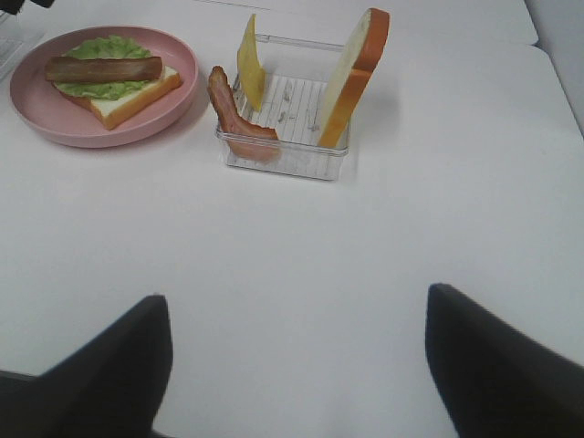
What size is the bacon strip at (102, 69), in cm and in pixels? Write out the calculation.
Actual span ≈ 12.6 cm
Opposite edges: (45, 69), (161, 69)
Apparent span = 161 − 45 = 116 px
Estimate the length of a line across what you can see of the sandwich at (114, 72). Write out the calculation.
Actual span ≈ 11.1 cm
Opposite edges: (71, 100), (149, 50)
Apparent span = √((149 − 71)² + (100 − 50)²) = 93 px
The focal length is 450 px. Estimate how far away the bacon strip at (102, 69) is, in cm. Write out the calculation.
Depth = focal length × actual span / apparent span = 450 × 12.6 / 116 = 48.9 cm
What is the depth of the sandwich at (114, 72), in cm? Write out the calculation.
Depth = focal length × actual span / apparent span = 450 × 11.1 / 93 = 53.7 cm
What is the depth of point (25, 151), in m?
0.478
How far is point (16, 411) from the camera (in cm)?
6.9
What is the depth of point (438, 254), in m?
0.423
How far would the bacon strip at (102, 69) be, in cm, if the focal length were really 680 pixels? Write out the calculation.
Depth = focal length × actual span / apparent span = 680 × 12.6 / 116 = 73.9 cm
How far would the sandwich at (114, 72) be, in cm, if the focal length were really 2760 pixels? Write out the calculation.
Depth = focal length × actual span / apparent span = 2760 × 11.1 / 93 = 329.4 cm
